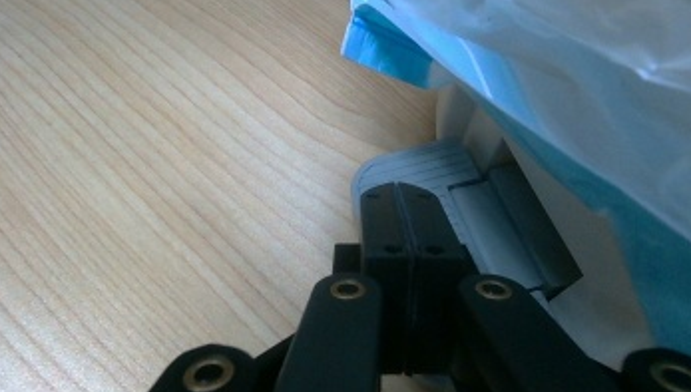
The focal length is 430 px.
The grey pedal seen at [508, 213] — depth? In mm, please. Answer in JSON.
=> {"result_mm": 98}
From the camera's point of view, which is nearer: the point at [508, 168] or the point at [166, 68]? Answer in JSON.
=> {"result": "point at [508, 168]"}
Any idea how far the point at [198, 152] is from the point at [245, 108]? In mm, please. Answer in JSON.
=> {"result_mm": 25}
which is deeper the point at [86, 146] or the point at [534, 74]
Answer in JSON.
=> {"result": "point at [86, 146]"}
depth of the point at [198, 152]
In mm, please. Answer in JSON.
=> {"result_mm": 145}
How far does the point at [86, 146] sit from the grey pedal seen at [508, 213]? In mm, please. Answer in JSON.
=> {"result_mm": 132}
